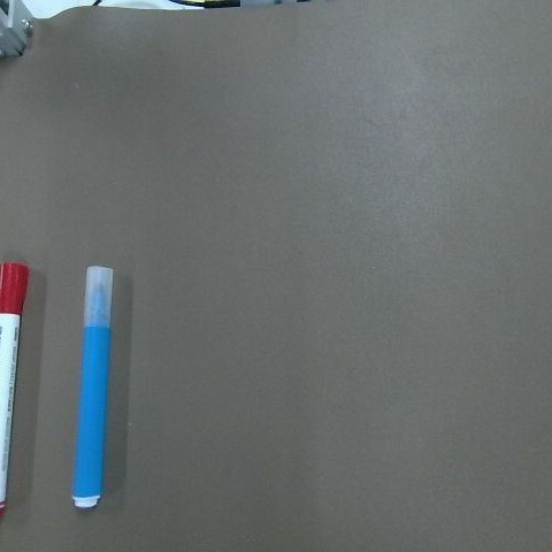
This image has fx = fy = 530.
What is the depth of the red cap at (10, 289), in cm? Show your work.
Physical size ≈ 3.0 cm
Opposite edges: (9, 313), (13, 262)
Apparent size = √((13 − 9)² + (313 − 262)²) = 51 px
Distance = focal length × physical size ÷ apparent size = 530 × 3.0 ÷ 51 = 31.2 cm
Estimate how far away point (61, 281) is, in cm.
32.7
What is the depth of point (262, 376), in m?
0.302
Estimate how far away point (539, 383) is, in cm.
28.5
